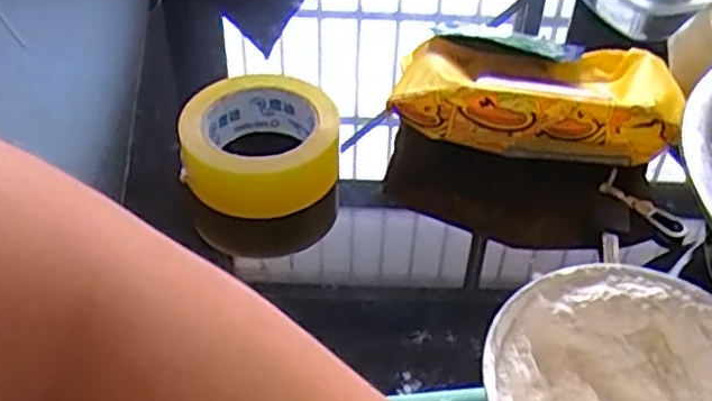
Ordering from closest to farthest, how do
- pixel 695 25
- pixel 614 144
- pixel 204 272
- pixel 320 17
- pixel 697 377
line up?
pixel 204 272, pixel 697 377, pixel 614 144, pixel 695 25, pixel 320 17

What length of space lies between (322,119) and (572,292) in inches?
8.23

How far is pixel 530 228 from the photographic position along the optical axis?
59.4 cm

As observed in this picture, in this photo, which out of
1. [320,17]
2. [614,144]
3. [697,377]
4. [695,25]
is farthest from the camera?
[320,17]

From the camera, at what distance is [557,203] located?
57.9 centimetres

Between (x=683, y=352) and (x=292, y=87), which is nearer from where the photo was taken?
(x=683, y=352)

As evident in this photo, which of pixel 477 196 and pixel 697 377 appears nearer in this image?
pixel 697 377

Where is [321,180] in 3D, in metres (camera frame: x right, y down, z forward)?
(-0.023, -0.014, 0.519)

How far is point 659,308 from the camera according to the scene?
39.9 centimetres

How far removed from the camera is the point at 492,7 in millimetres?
2648

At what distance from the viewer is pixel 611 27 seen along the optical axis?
85.1cm

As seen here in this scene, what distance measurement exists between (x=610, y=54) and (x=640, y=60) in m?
0.023

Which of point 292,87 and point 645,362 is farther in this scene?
point 292,87

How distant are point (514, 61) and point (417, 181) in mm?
120

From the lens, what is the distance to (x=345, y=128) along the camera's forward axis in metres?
2.810

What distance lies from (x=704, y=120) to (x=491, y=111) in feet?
0.448

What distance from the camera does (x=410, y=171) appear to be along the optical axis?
575 millimetres

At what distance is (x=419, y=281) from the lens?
0.624 meters

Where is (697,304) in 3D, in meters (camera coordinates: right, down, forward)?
(0.177, 0.054, 0.397)

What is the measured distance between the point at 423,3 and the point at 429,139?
7.248 feet

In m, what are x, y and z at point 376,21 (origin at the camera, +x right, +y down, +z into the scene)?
(0.070, -0.603, 2.584)

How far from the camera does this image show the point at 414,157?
1.851 ft

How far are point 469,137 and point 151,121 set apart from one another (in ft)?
0.770
